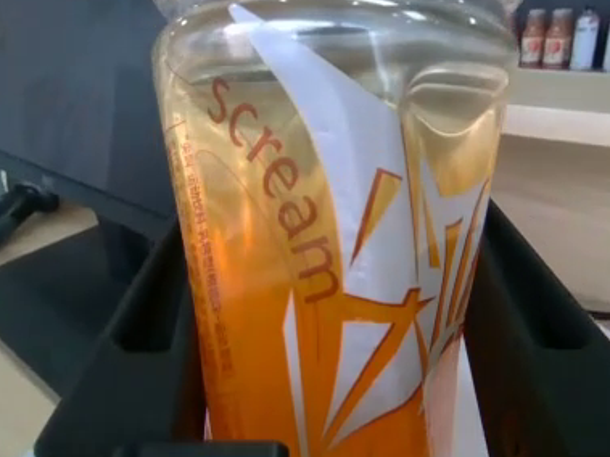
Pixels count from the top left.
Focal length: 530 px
I'm trying to tell which is farther from the camera, the point at (x=570, y=12) or the point at (x=16, y=227).

the point at (x=570, y=12)

The point at (x=103, y=271) and the point at (x=2, y=398): which of them is farther from the lens?

the point at (x=103, y=271)

400 millimeters — is the point at (x=68, y=358) closer than that to the camera?

yes

Depth comparison between the point at (x=66, y=292) and the point at (x=16, y=390): which is farther?

the point at (x=66, y=292)

